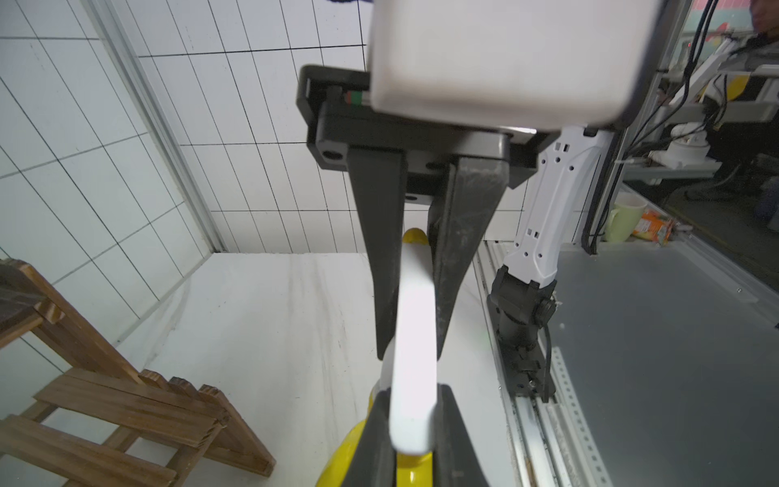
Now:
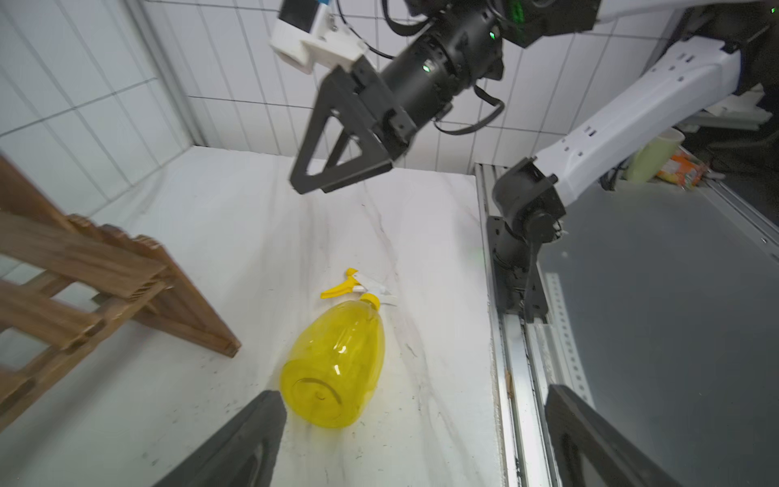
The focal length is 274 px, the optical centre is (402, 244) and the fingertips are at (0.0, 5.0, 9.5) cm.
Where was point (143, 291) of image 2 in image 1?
[207, 437]
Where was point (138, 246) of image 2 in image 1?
[202, 395]
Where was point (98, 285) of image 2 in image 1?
[169, 436]
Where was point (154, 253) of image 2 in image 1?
[216, 400]
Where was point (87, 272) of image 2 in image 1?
[158, 424]
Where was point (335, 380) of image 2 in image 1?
out of view
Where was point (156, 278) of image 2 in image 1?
[217, 422]
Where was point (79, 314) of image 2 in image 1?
[158, 470]
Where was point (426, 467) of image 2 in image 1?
out of view
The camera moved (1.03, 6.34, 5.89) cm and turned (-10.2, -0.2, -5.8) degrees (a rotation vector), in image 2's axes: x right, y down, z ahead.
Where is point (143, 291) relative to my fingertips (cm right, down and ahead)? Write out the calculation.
Match in image 1: (207, 437)
Lens distortion: small
Corrected for the turn = (207, 437) rotated by (10.2, 0.2, 5.8) degrees = (212, 353)
Disparity in x = 212 - 143 = 69 px
Pixels from centre = 212 - 402 = -190 px
Depth = (focal length * move right - pixels from centre * move ahead) / disparity = (274 * 1.03 - (-190) * 5.89) / 69 = (282.22 - (-1119.1)) / 69 = 1401.32 / 69 = 20.3 cm
Right of the camera ~ -19.3 cm
Down from the camera ~ 3.3 cm
Offset = (right, down, depth) - fingertips = (-19.3, 3.3, 20.3) - (0.0, 5.0, 9.5) = (-19.3, -1.7, 10.8) cm
Is that point where the fingertips would close? no
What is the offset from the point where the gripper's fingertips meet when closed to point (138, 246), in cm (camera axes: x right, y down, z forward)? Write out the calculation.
Match in image 1: (202, 395)
Lens distortion: small, but non-square pixels can throw off triangulation
Estimated depth ~ 21.3 cm
Right of the camera ~ -20.7 cm
Down from the camera ~ 0.1 cm
Offset = (right, down, depth) - fingertips = (-20.7, 0.1, 21.3) - (0.0, 5.0, 9.5) = (-20.7, -4.9, 11.8) cm
Is that point where the fingertips would close? no
